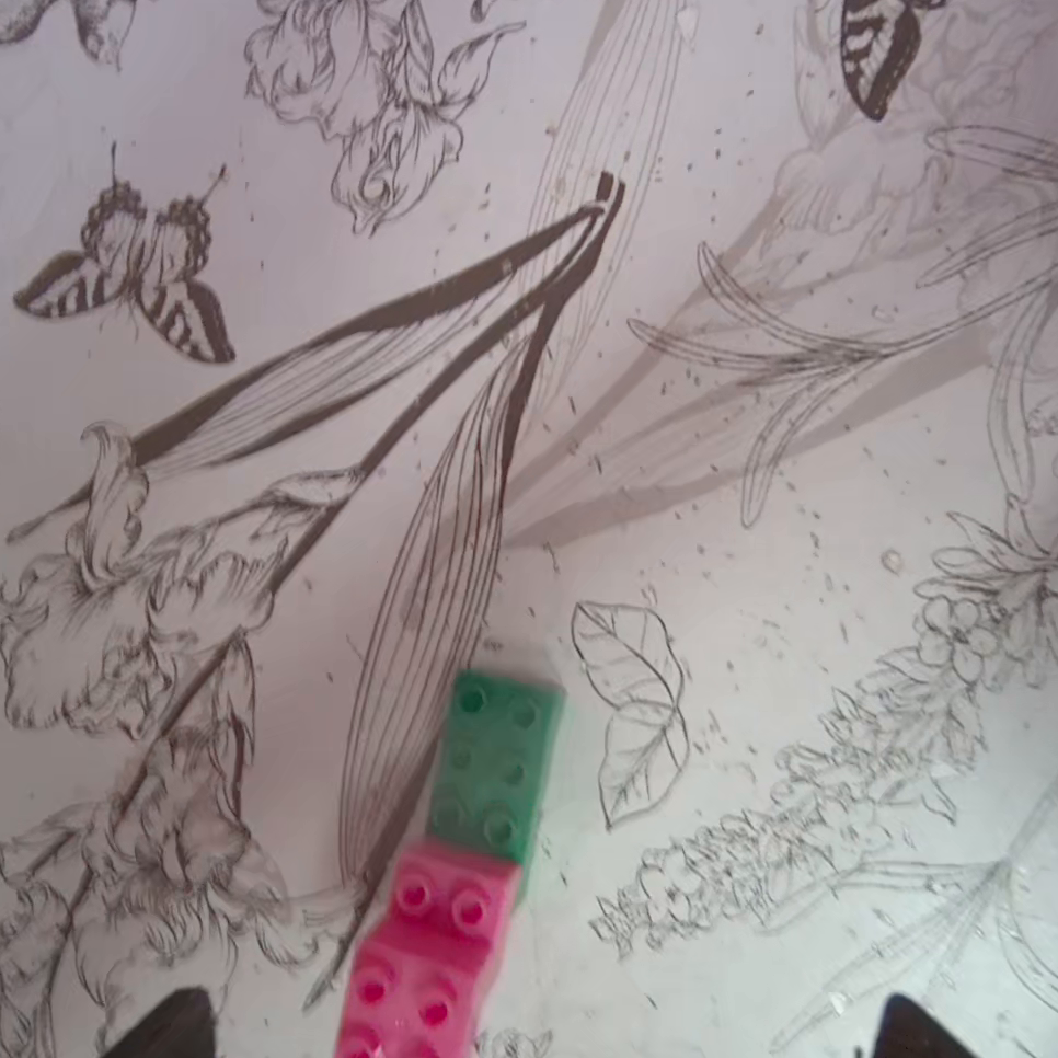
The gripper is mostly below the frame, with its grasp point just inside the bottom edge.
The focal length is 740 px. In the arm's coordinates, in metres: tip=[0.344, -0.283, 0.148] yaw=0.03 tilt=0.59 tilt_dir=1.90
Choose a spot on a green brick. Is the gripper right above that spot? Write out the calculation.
Green brick: pixel (494, 760)
Going straight down, the gripper lands at: (631, 835)
Offset right in the picture ≈ -0.038 m
Offset up in the picture ≈ 0.022 m
Picture right, in the arm's axes = (cos(yaw), sin(yaw)) = (cos(0.03), sin(0.03)) = (1.000, 0.030)
Picture up, in the arm's axes = (-sin(yaw), cos(yaw)) = (-0.030, 1.000)
Move = offset right × picture right + offset up × picture up = -0.038 × (1.000, 0.030) + 0.022 × (-0.030, 1.000) = (-0.039, 0.021) m
New position = tip + move = (0.344, -0.283) + (-0.039, 0.021) = (0.305, -0.262) m
Distance to move = √((-0.039)² + 0.021²) = 0.044 m
Lined up (within 0.02 m)? 0.044 ≥ 0.02, so no
